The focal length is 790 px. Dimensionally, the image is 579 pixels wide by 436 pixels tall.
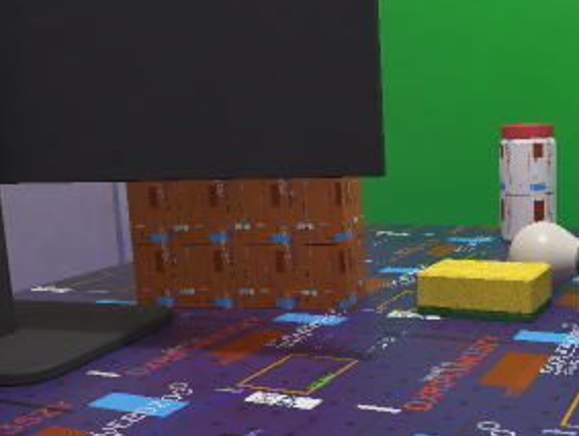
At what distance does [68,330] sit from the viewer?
58.6cm

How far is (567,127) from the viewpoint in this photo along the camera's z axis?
1.182 meters

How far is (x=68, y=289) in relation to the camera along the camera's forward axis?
788mm

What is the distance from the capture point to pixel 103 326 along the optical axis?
59.0 cm

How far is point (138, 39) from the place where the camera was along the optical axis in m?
0.520

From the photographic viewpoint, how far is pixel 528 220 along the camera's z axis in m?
0.851

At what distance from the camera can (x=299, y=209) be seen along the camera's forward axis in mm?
627

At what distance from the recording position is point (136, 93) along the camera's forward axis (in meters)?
0.526

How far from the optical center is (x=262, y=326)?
1.953 feet
